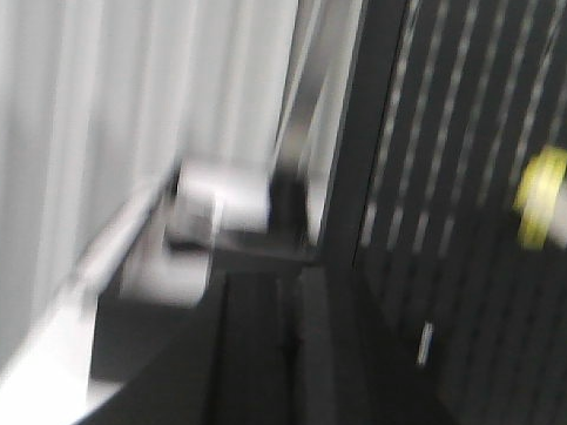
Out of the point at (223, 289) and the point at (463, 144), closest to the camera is the point at (223, 289).
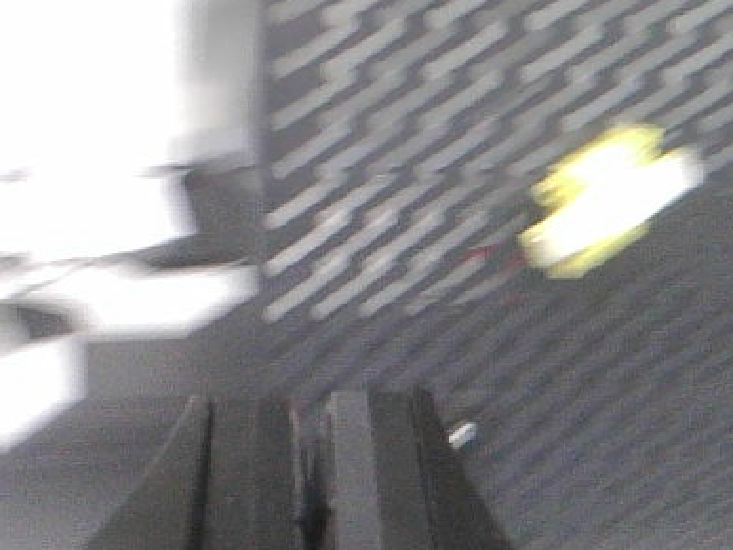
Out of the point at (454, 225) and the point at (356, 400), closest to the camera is the point at (356, 400).
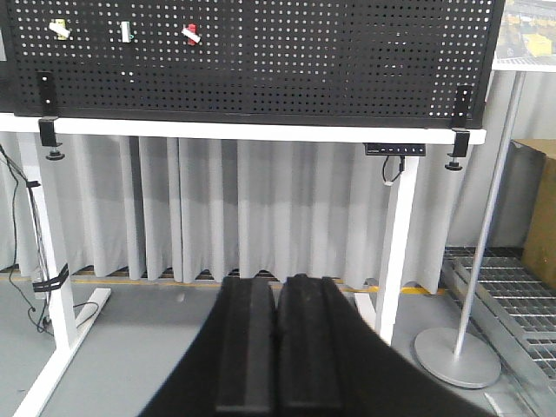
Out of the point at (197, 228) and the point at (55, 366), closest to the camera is the point at (55, 366).
